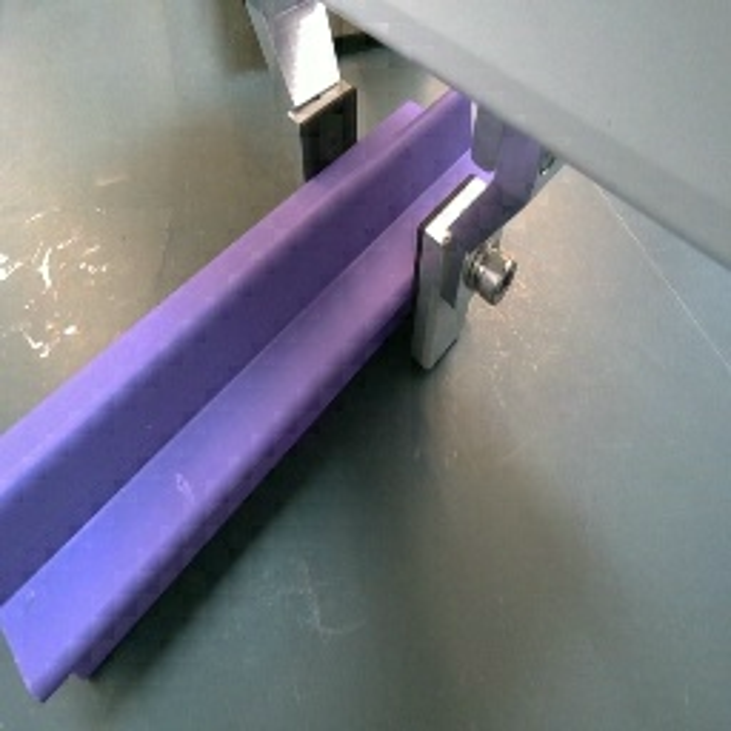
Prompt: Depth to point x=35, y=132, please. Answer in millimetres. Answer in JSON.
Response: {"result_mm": 187}

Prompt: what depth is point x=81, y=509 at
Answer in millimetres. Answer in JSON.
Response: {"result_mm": 107}

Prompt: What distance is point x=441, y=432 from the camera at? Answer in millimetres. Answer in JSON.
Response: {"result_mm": 131}

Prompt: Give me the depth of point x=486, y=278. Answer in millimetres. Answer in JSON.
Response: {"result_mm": 123}

